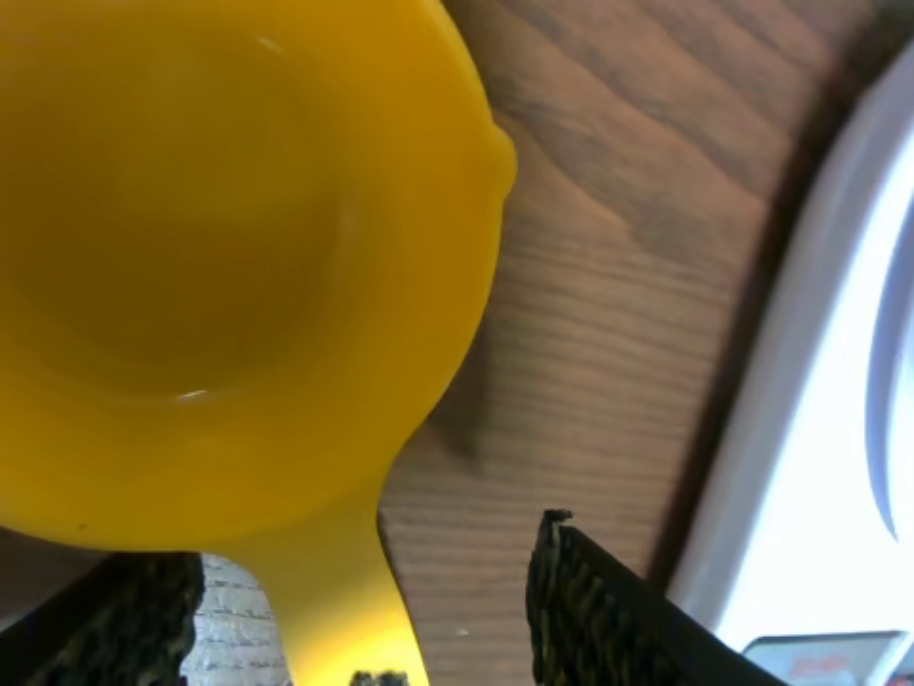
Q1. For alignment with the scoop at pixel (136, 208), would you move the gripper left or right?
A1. Left

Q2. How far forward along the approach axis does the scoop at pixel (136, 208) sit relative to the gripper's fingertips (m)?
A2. 0.009 m

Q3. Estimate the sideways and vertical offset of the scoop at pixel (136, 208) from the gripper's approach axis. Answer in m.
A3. 0.029 m to the left; 0.053 m up

